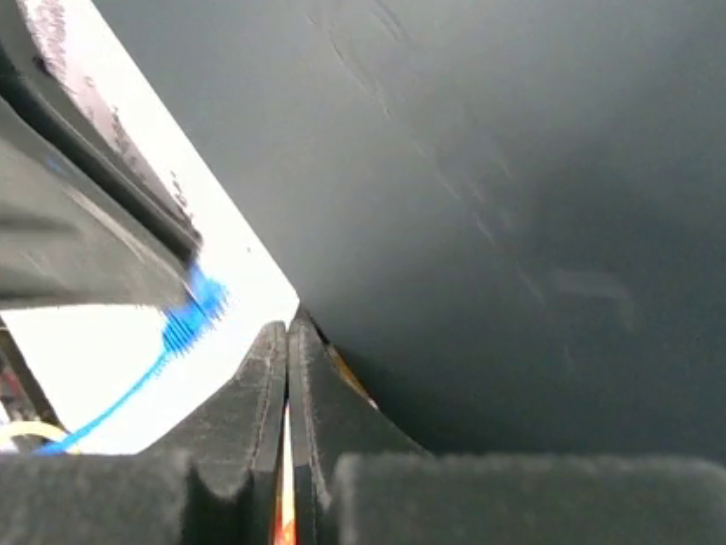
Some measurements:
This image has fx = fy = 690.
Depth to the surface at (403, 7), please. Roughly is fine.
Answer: The surface at (403, 7) sits about 11 centimeters away.
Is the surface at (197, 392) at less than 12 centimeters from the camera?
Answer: No.
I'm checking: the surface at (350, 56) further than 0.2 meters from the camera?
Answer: No.
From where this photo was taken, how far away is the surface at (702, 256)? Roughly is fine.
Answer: Depth: 10 centimeters.
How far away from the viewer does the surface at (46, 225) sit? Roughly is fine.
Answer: It's roughly 18 centimeters from the lens.
